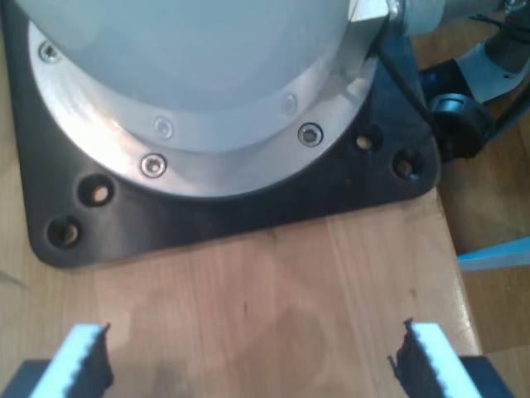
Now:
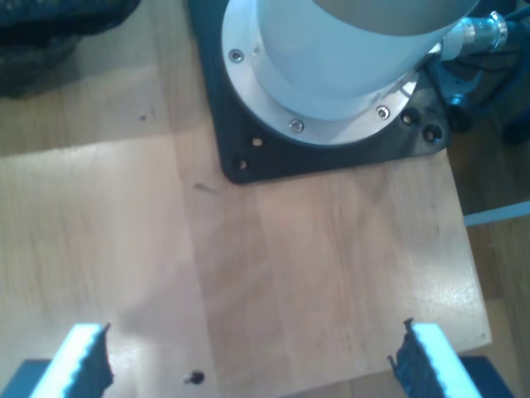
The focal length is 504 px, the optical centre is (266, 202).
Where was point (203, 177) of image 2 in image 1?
[5, 260]
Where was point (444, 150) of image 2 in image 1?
[432, 191]
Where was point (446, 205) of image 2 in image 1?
[439, 288]
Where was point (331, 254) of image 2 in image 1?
[229, 387]
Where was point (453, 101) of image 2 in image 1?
[444, 106]
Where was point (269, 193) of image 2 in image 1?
[119, 282]
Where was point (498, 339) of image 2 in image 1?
out of view
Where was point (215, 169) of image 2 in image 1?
[25, 244]
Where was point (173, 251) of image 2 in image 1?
out of view
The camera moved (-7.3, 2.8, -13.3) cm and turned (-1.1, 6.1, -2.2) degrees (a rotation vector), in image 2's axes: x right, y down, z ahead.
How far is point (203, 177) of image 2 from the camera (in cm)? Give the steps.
Match in image 1: (5, 260)
Lens distortion: small
Without the rotation = (5, 260) rotated by (1.1, -6.1, 2.2) degrees = (-69, 242)
Disparity in x = -69 - 203 = -272 px
Pixels from centre = -69 - 266 = -335 px
Depth = (focal length · move right - pixels from centre · move ahead) / disparity = (504 · (-7.3) - (-335) · (-13.3)) / (-272) = (-3679.2 - 4455.5) / (-272) = -8134.7 / (-272) = 29.9 cm
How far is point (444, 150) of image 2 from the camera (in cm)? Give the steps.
Match in image 1: (432, 191)
Lens distortion: small
Without the rotation = (432, 191) rotated by (1.1, -6.1, 2.2) degrees = (375, 187)
Disparity in x = 375 - 444 = -69 px
Pixels from centre = 375 - 266 = 109 px
Depth = (focal length · move right - pixels from centre · move ahead) / disparity = (504 · (-7.3) - 109 · (-13.3)) / (-69) = (-3679.2 - (-1449.7)) / (-69) = -2229.5 / (-69) = 32.3 cm
